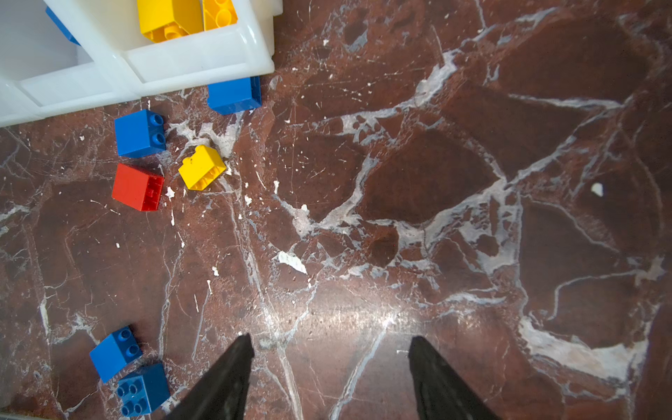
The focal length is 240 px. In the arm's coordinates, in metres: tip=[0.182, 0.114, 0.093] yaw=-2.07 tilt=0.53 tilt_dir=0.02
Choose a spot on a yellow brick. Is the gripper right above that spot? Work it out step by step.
Yellow brick: at (220, 15)
Spot straight below the gripper: (358, 280)
Offset right in the image ≈ -0.096 m
Offset up in the image ≈ 0.186 m
Image right, in the arm's axes = (cos(yaw), sin(yaw)) = (cos(-2.07), sin(-2.07)) = (-0.479, -0.878)
Image up, in the arm's axes = (-sin(yaw), cos(yaw)) = (0.878, -0.479)
Move = offset right × image right + offset up × image up = -0.096 × (-0.479, -0.878) + 0.186 × (0.878, -0.479) = (0.209, -0.005) m
Goal = tip + move = (0.182, 0.114) + (0.209, -0.005) = (0.391, 0.109) m
Distance to move = √(0.209² + (-0.005)²) = 0.209 m
Lined up (within 0.02 m)? 0.209 ≥ 0.02, so no
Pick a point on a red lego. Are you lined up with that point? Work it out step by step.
Red lego: at (138, 186)
Spot straight below the gripper: (358, 280)
Offset right in the image ≈ -0.191 m
Offset up in the image ≈ 0.071 m
Image right, in the arm's axes = (cos(yaw), sin(yaw)) = (cos(-2.07), sin(-2.07)) = (-0.479, -0.878)
Image up, in the arm's axes = (-sin(yaw), cos(yaw)) = (0.878, -0.479)
Move = offset right × image right + offset up × image up = -0.191 × (-0.479, -0.878) + 0.071 × (0.878, -0.479) = (0.154, 0.134) m
Goal = tip + move = (0.182, 0.114) + (0.154, 0.134) = (0.336, 0.248) m
Distance to move = √(0.154² + 0.134²) = 0.204 m
Lined up (within 0.02 m)? 0.204 ≥ 0.02, so no
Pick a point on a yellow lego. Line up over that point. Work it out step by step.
Yellow lego: at (204, 167)
Spot straight below the gripper: (358, 280)
Offset right in the image ≈ -0.122 m
Offset up in the image ≈ 0.083 m
Image right, in the arm's axes = (cos(yaw), sin(yaw)) = (cos(-2.07), sin(-2.07)) = (-0.479, -0.878)
Image up, in the arm's axes = (-sin(yaw), cos(yaw)) = (0.878, -0.479)
Move = offset right × image right + offset up × image up = -0.122 × (-0.479, -0.878) + 0.083 × (0.878, -0.479) = (0.131, 0.067) m
Goal = tip + move = (0.182, 0.114) + (0.131, 0.067) = (0.313, 0.181) m
Distance to move = √(0.131² + 0.067²) = 0.147 m
Lined up already (within 0.02 m)? 0.147 ≥ 0.02, so no
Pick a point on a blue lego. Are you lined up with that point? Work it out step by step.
Blue lego: at (117, 350)
Spot straight below the gripper: (358, 280)
Offset right in the image ≈ -0.223 m
Offset up in the image ≈ -0.073 m
Image right, in the arm's axes = (cos(yaw), sin(yaw)) = (cos(-2.07), sin(-2.07)) = (-0.479, -0.878)
Image up, in the arm's axes = (-sin(yaw), cos(yaw)) = (0.878, -0.479)
Move = offset right × image right + offset up × image up = -0.223 × (-0.479, -0.878) + (-0.073) × (0.878, -0.479) = (0.043, 0.231) m
Goal = tip + move = (0.182, 0.114) + (0.043, 0.231) = (0.225, 0.345) m
Distance to move = √(0.043² + 0.231²) = 0.235 m
Lined up (within 0.02 m)? 0.235 ≥ 0.02, so no
